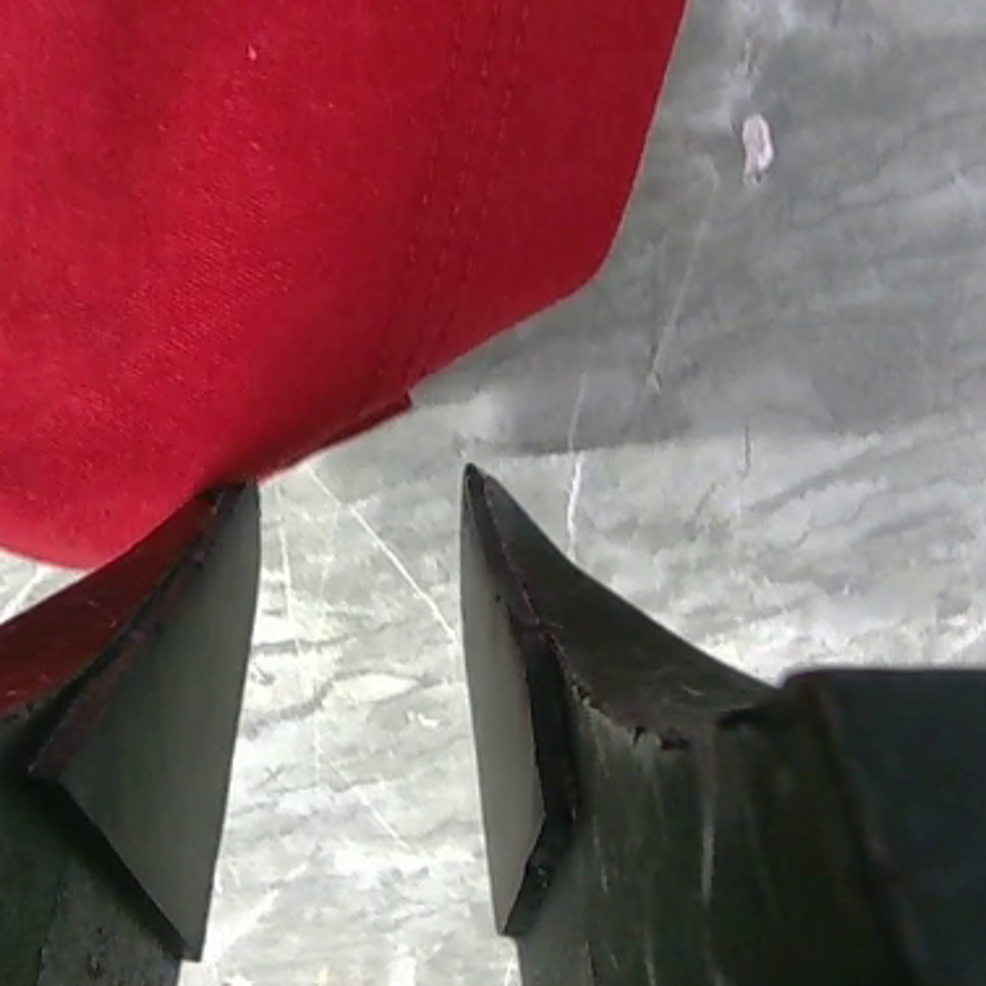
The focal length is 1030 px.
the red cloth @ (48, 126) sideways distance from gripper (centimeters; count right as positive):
-3.8
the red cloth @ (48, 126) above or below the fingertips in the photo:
above
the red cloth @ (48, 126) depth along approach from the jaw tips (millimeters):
25
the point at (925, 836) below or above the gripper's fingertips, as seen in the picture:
below
